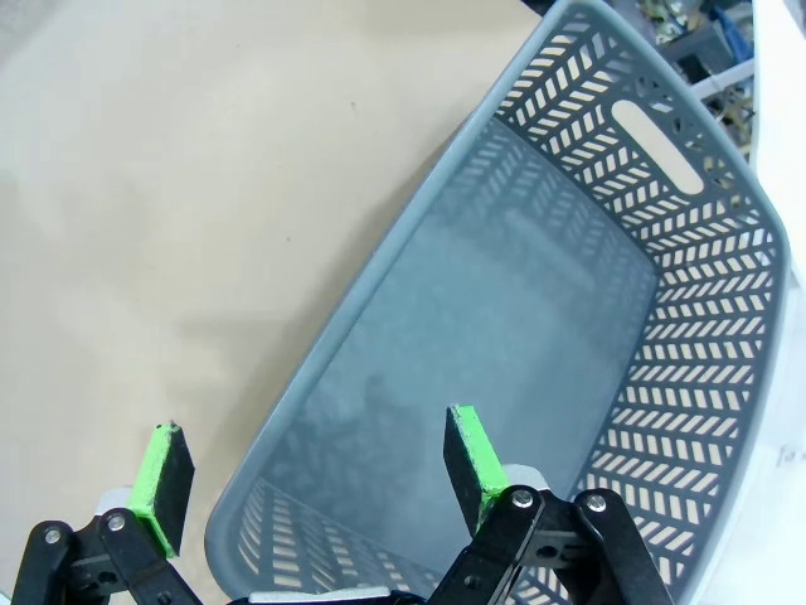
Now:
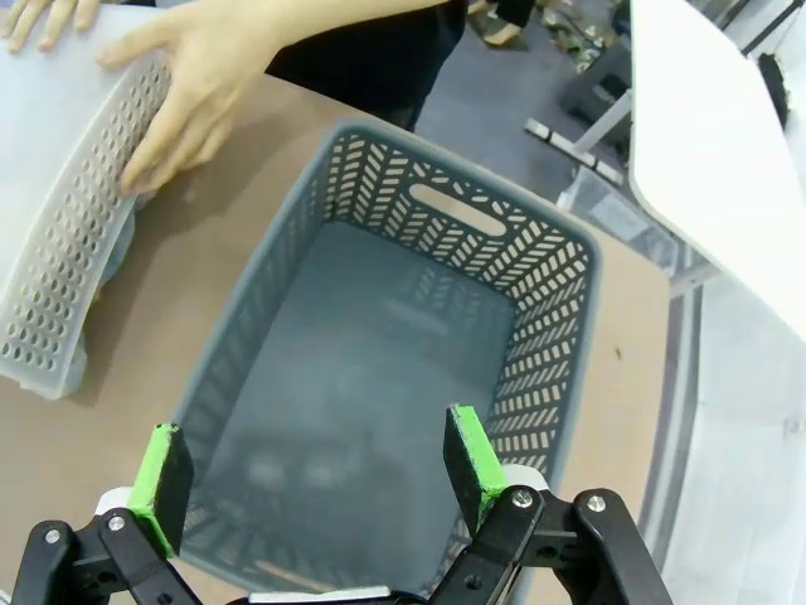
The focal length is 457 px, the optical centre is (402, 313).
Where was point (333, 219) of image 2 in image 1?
hidden
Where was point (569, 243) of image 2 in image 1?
[760, 230]
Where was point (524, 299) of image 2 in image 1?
[675, 271]
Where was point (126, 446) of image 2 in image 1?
[147, 369]
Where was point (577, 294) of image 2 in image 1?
[759, 290]
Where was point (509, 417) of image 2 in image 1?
[653, 411]
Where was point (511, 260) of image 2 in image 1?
[686, 225]
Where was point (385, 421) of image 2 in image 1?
[511, 386]
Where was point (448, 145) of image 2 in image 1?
hidden
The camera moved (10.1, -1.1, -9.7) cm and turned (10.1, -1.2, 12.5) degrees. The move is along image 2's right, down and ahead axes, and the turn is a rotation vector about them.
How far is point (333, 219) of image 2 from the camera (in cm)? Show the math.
In image 1: hidden, so can't triangulate
Estimated depth ≈ 40.5 cm
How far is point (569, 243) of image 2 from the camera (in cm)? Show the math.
In image 1: (760, 230)
Lens distortion: too large to triangulate
Estimated depth ≈ 33.6 cm
